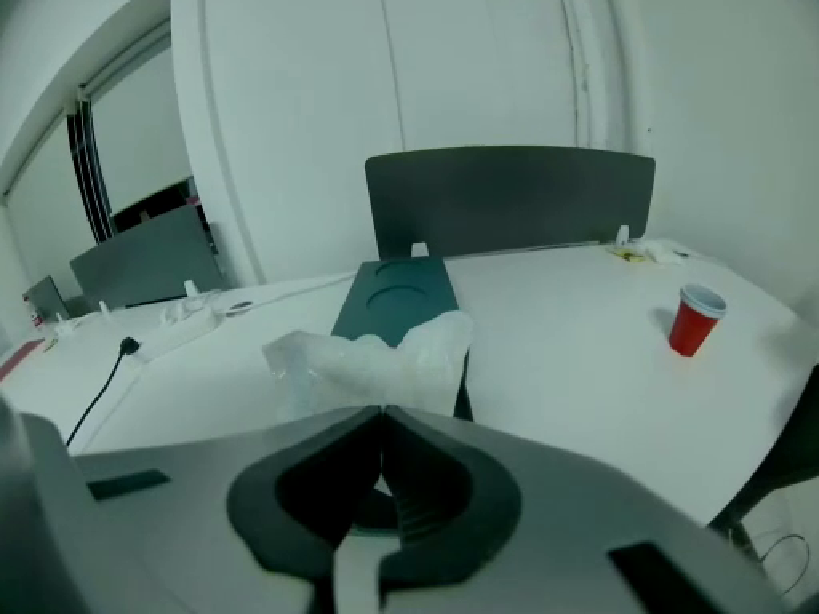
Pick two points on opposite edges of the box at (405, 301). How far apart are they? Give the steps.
Physical size ≈ 14.9 cm
Edge pixels: (342, 306), (454, 298)
Size in pixels = √((454 − 342)² + (306 − 298)²) = 112 px
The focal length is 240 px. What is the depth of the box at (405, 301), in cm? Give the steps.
Depth = focal length × physical size / size in pixels = 240 × 14.9 / 112 = 31.9 cm
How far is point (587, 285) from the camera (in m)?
0.405
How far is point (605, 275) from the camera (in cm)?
42.4
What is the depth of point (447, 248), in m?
0.563
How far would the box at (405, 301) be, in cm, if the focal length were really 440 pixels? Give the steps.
Depth = focal length × physical size / size in pixels = 440 × 14.9 / 112 = 58.5 cm
